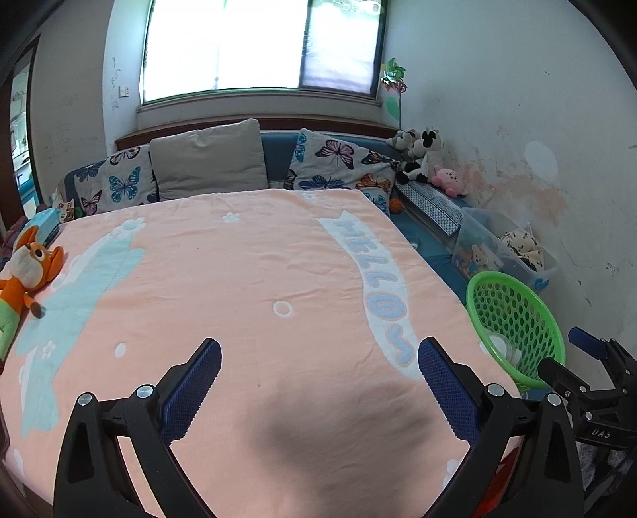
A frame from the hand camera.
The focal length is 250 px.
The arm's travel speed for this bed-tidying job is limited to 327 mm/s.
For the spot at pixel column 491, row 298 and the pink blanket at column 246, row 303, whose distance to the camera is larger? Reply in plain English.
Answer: When the spot at pixel column 491, row 298 and the pink blanket at column 246, row 303 are compared by camera distance, the farther is the spot at pixel column 491, row 298.
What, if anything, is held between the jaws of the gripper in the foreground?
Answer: The gripper in the foreground is not holding anything.
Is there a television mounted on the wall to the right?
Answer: No, there is no television on that wall.
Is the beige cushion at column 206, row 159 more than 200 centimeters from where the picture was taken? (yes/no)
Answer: No.
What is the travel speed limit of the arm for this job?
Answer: The travel speed limit of the arm is 327 mm/s.
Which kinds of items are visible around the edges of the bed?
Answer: Cushions, stuffed toys, a basket and a clear plastic bin.
